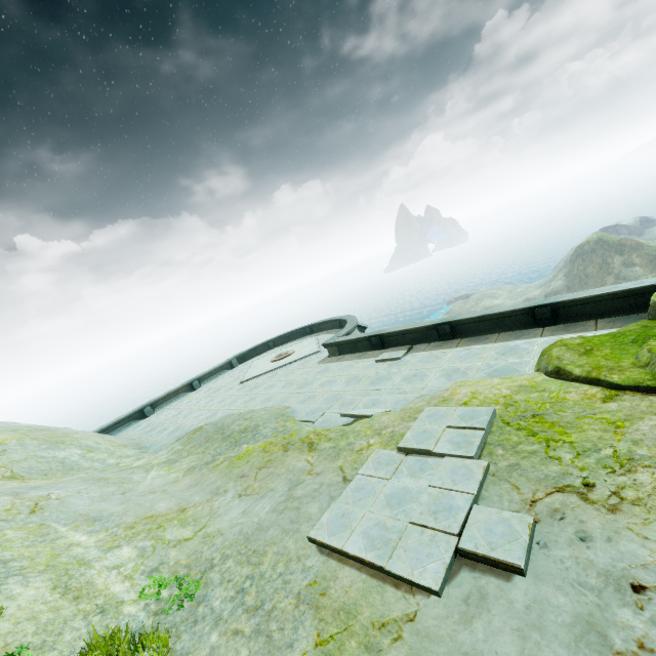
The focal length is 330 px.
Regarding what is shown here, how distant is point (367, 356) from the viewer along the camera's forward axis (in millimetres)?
16641

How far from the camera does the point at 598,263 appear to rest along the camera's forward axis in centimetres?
3897

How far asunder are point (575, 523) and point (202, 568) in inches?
237

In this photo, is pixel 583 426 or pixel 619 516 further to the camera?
pixel 583 426

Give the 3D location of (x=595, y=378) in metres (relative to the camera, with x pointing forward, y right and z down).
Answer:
(6.71, 5.47, 1.04)

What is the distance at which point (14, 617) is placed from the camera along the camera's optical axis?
194 inches

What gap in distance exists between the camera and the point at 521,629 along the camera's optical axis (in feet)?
11.3

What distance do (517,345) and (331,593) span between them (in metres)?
9.77

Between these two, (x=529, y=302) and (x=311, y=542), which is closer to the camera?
(x=311, y=542)

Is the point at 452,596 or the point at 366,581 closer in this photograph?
the point at 452,596

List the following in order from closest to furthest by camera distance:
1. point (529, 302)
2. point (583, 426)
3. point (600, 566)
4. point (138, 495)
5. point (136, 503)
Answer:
point (600, 566) → point (583, 426) → point (136, 503) → point (138, 495) → point (529, 302)

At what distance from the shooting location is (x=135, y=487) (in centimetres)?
968

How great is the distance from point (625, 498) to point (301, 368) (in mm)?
15886

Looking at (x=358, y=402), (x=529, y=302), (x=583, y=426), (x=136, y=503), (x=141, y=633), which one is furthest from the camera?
(x=529, y=302)

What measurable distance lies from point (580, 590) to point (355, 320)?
63.0 ft

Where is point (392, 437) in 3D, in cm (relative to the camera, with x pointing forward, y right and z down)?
(773, 151, 257)

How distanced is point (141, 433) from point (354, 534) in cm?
1805

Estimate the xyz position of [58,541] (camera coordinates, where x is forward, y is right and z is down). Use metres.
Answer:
(6.81, -5.59, 4.44)

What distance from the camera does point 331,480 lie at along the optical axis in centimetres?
706

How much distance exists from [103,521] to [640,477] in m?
10.4

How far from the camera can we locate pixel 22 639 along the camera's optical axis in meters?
4.67

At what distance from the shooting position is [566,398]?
21.9ft

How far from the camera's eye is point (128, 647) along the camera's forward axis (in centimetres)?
464
